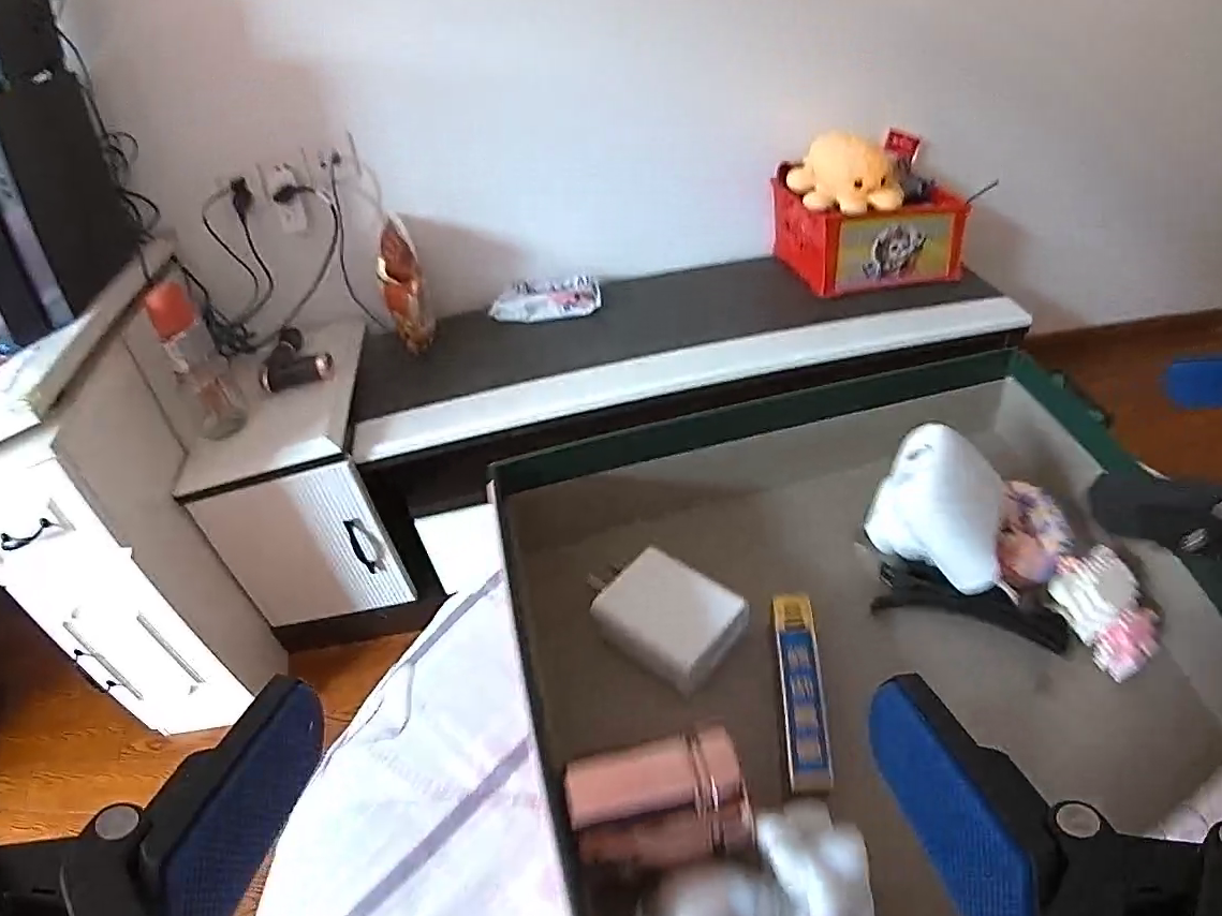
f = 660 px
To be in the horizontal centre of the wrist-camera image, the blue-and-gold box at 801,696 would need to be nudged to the left.
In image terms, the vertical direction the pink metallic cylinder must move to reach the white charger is up.
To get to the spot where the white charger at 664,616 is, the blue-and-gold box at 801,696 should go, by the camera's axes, 4.6 centimeters left, 2.4 centimeters up and 3.3 centimeters forward.
